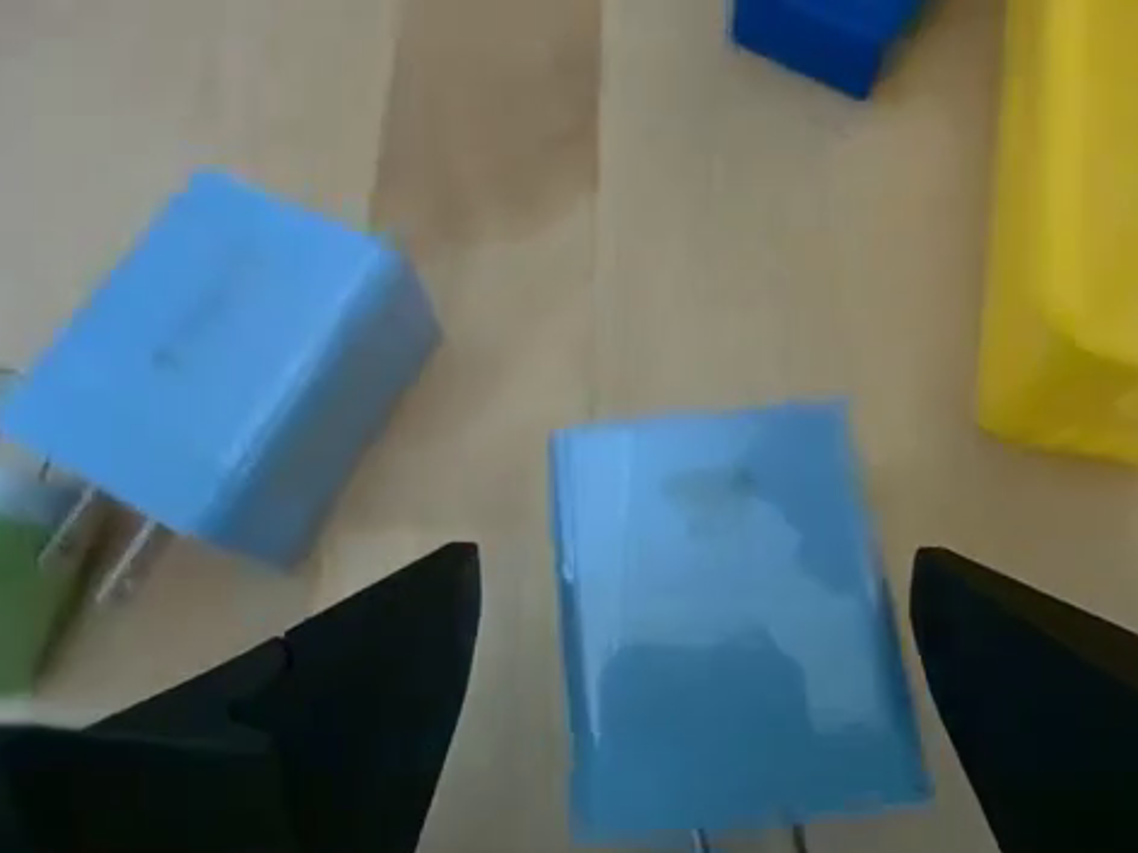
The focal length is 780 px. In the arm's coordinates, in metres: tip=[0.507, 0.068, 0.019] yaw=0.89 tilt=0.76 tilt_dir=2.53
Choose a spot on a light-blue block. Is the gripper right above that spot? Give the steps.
Light-blue block: pixel (731, 613)
Going straight down, the gripper lands at: (691, 577)
Gap right in the picture ≈ 0.004 m
Gap up in the picture ≈ -0.007 m
Picture right, in the arm's axes = (cos(yaw), sin(yaw)) = (cos(0.89), sin(0.89)) = (0.629, 0.777)
Picture up, in the arm's axes = (-sin(yaw), cos(yaw)) = (-0.777, 0.629)
Move = gap right * picture right + gap up * picture up = 0.004 * (0.629, 0.777) + (-0.007) * (-0.777, 0.629) = (0.008, -0.001) m
New position = tip + move = (0.507, 0.068) + (0.008, -0.001) = (0.515, 0.067) m
Length of the move = sqrt(0.008^2 + (-0.001)^2) = 0.008 m
Lined up (within 0.02 m)? 0.008 < 0.02, so yes
